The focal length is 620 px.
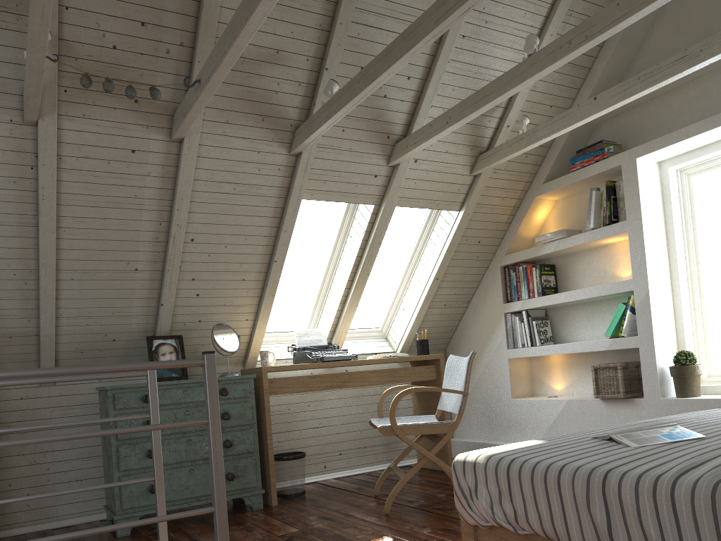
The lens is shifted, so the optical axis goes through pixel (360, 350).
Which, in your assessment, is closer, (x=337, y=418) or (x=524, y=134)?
(x=524, y=134)

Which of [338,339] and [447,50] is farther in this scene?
[338,339]

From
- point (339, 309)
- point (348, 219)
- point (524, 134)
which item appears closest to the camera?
point (524, 134)

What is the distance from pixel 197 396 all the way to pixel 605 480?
2397 mm

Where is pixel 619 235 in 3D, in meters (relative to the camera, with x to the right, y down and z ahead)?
(1.49, -0.67, 3.57)

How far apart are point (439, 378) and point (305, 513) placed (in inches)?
56.0

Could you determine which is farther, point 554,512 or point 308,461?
point 308,461

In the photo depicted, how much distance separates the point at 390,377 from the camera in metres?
4.07

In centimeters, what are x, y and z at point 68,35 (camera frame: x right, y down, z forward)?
(-115, -124, 244)

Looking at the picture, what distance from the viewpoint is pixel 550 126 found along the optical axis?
10.6ft

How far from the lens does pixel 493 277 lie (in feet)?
14.5

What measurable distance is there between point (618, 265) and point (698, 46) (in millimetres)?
1438

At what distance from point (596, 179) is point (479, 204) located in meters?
0.71

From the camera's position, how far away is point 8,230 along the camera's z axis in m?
2.86

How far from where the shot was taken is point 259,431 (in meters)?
3.67

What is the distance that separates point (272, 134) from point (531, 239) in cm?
208

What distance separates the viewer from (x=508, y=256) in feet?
14.1

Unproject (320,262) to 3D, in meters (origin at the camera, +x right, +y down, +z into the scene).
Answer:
(-0.26, -0.59, 4.12)

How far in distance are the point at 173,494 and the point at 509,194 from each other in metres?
2.76

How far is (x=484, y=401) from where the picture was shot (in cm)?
459

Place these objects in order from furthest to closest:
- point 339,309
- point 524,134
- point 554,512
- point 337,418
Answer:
1. point 337,418
2. point 339,309
3. point 524,134
4. point 554,512

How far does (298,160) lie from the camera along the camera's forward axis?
3208 millimetres

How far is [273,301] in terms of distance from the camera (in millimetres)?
3781
